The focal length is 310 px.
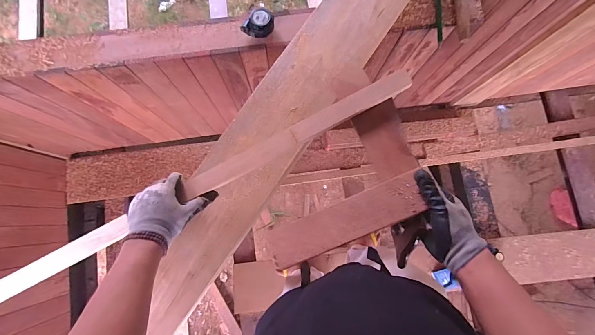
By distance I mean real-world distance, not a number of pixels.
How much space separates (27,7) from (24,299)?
1492 mm

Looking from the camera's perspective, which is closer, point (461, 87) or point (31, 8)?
point (461, 87)

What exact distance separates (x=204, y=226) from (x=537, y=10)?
879 mm

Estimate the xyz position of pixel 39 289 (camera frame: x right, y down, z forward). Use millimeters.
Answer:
(-849, 402, 1015)

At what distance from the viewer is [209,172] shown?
1.722ft

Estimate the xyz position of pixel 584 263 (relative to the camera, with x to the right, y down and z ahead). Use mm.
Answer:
(1135, 381, 1219)

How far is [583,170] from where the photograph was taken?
1.260 m

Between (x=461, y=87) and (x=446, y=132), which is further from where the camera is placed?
(x=446, y=132)

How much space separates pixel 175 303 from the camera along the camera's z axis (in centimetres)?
54.4

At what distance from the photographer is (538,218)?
2.034 m

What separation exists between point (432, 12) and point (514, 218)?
186.9cm

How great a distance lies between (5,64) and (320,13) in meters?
0.712

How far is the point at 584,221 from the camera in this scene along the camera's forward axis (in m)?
1.267

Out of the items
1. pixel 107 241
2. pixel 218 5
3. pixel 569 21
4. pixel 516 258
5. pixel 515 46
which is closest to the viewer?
pixel 107 241

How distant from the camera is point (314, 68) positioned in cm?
62.5

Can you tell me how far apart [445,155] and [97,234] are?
1.239 meters

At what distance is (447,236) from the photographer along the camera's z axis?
433mm

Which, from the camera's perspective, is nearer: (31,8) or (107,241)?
(107,241)

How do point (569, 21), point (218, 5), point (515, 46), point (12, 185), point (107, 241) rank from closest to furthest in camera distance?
1. point (107, 241)
2. point (569, 21)
3. point (515, 46)
4. point (12, 185)
5. point (218, 5)

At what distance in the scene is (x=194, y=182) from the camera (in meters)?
0.525

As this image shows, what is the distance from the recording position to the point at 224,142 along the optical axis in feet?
1.952

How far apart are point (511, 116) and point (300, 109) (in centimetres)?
207.6

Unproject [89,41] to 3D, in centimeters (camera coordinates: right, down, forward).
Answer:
(-47.8, -29.1, 70.9)
